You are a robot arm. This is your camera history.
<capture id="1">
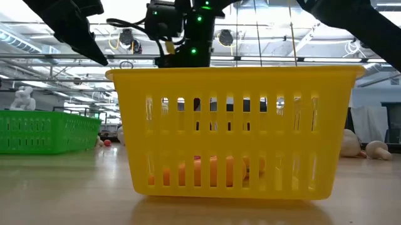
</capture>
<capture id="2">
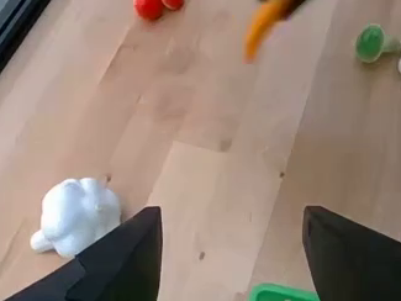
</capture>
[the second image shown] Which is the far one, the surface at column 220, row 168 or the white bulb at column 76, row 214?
the surface at column 220, row 168
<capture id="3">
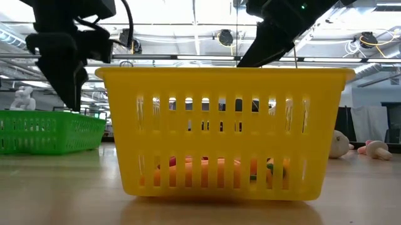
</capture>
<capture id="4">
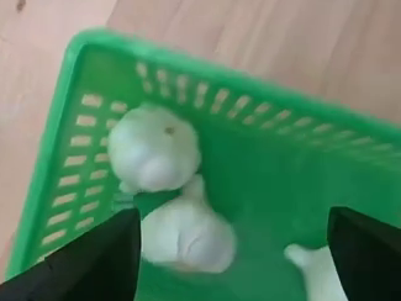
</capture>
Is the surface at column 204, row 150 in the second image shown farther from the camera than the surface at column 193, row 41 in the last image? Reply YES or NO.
YES
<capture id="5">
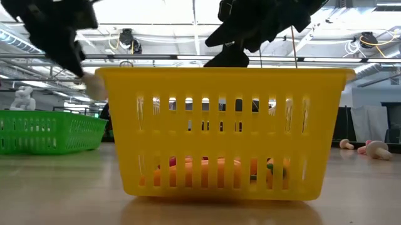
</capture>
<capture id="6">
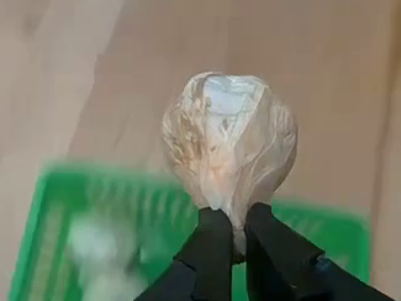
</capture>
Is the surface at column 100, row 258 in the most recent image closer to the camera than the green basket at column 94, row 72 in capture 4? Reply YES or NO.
NO
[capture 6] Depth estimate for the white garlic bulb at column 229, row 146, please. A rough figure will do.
11 cm
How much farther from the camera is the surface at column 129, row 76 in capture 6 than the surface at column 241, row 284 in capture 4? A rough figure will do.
7 cm
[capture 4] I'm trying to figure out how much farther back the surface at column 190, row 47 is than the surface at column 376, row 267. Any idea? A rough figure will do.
9 cm
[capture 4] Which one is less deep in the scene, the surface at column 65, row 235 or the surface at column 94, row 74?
the surface at column 94, row 74
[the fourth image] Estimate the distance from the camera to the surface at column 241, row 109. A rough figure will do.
14 cm
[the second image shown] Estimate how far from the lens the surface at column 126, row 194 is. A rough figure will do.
32 cm
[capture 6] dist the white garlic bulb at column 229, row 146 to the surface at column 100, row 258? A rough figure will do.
11 cm
